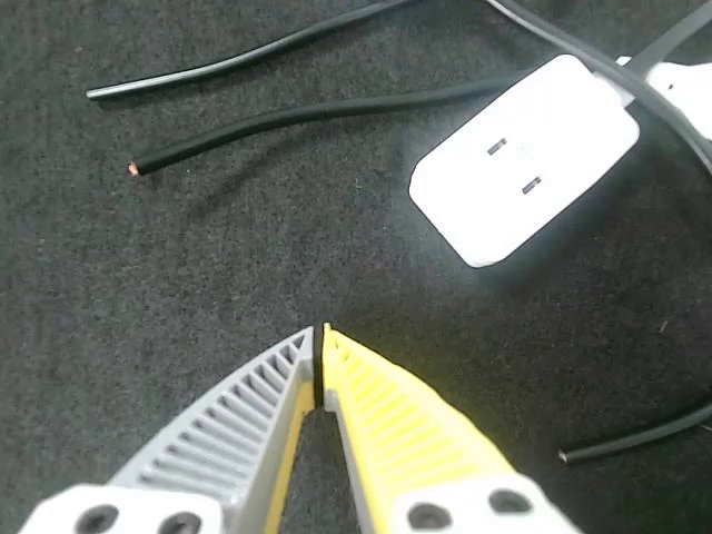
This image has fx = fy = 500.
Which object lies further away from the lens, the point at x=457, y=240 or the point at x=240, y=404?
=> the point at x=457, y=240
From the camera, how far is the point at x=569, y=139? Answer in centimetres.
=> 11.6cm
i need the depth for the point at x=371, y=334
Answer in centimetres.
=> 13.4cm
